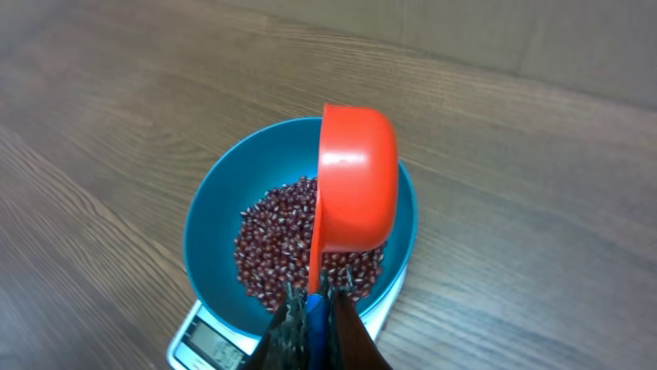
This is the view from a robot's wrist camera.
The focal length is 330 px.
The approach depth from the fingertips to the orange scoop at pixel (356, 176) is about 0.8 inches.
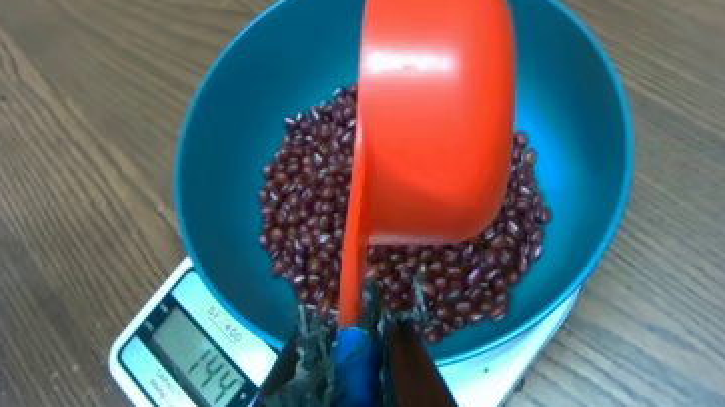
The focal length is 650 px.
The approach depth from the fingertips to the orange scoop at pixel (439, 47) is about 1.1 inches.
